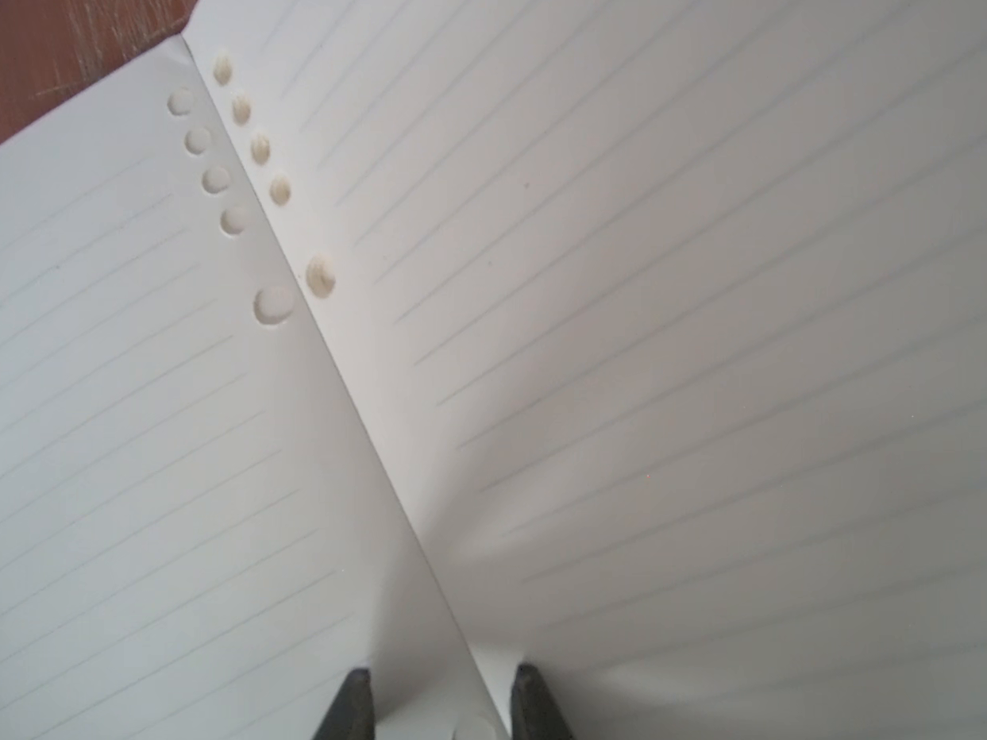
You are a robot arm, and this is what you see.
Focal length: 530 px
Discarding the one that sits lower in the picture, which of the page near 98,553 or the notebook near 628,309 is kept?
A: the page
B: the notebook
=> B
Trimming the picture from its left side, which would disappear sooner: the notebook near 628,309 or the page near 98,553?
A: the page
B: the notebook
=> A
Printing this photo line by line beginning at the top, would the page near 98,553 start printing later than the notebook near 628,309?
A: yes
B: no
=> A
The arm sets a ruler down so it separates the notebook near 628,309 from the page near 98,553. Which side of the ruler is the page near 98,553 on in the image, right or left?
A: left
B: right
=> A
